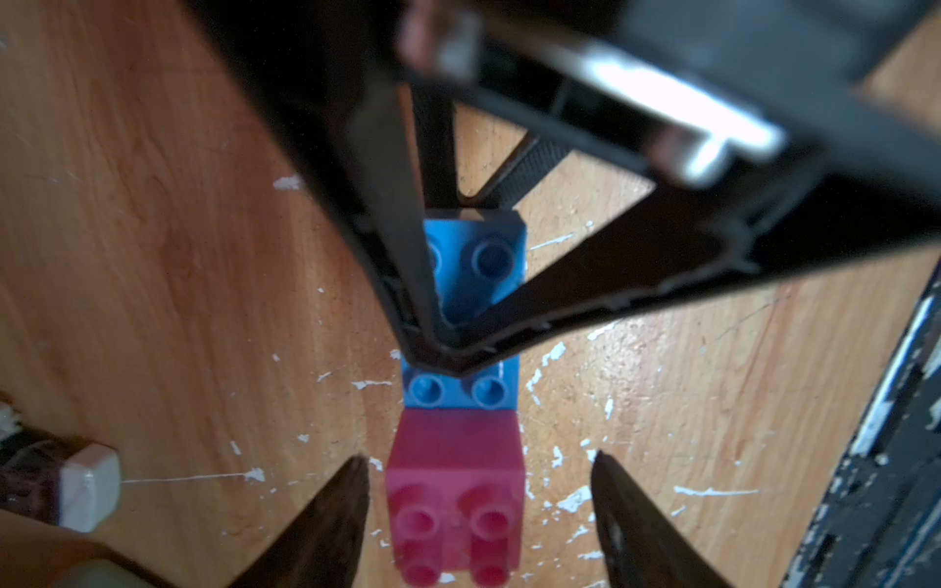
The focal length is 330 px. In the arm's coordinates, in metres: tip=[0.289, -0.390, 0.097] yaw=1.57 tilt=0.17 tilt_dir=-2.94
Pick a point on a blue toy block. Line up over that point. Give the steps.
Blue toy block: pixel (461, 407)
Spot straight below the gripper: (476, 470)
Gap right in the image ≈ -0.004 m
Gap up in the image ≈ 0.023 m
Image right, in the arm's axes = (cos(yaw), sin(yaw)) = (cos(1.57), sin(1.57)) = (0.001, 1.000)
Image up, in the arm's axes = (-sin(yaw), cos(yaw)) = (-1.000, 0.001)
Move = gap right × image right + gap up × image up = -0.004 × (0.001, 1.000) + 0.023 × (-1.000, 0.001) = (-0.023, -0.004) m
New position = tip + move = (0.289, -0.390) + (-0.023, -0.004) = (0.266, -0.394) m
Distance to move = √((-0.023)² + (-0.004)²) = 0.023 m
Lined up already (within 0.02 m)? 0.023 ≥ 0.02, so no
